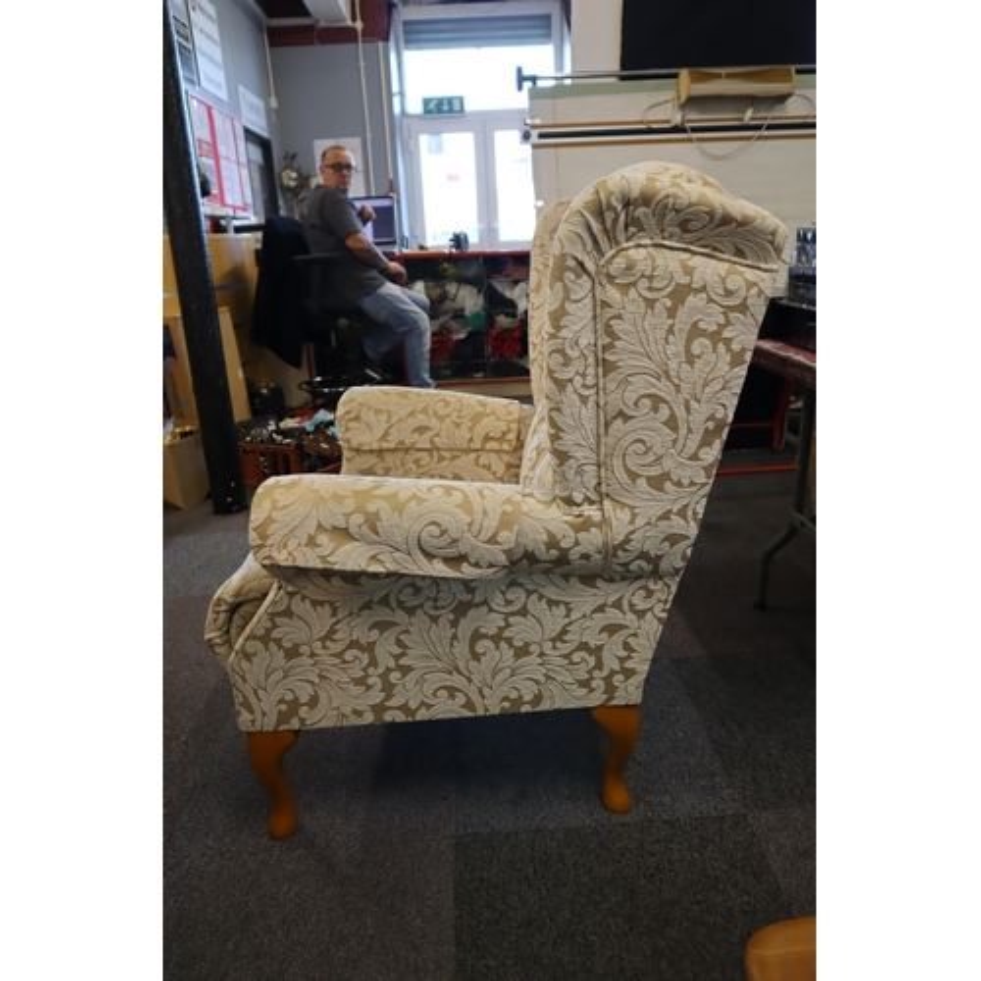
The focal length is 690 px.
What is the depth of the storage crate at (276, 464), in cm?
291.2
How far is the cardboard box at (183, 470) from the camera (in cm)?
274.8
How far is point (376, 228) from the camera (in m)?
4.39
